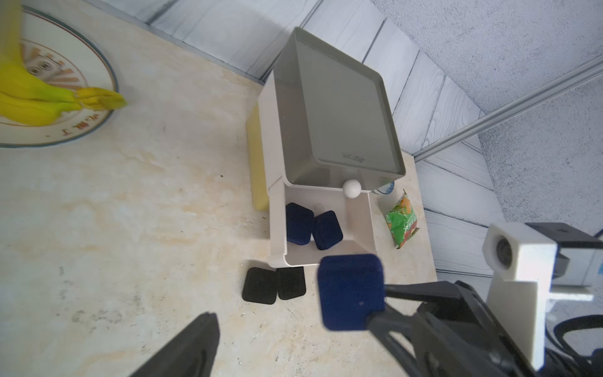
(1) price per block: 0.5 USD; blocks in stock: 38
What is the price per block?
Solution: The price per block is 0.5 USD.
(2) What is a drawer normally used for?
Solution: A drawer is normally used for storing small items.
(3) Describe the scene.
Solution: A small cabinet with a grey top and an open white drawer stands on a beige marbled surface, with dark blue blocks in the drawer and two black blocks in front of it. A robot gripper is near another dark blue block in the foreground. Yellow bananas lie on a plate at the upper left, and a green and orange packet lies to the right of the cabinet.
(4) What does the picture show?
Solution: It shows a robot gripper with a dark blue block near a small cabinet whose drawer is open, on a beige marbled surface.
(5) Along the viewing direction, how far away is the spot at (388, 131)?
Solution: Approx. 37.2 centimeters.
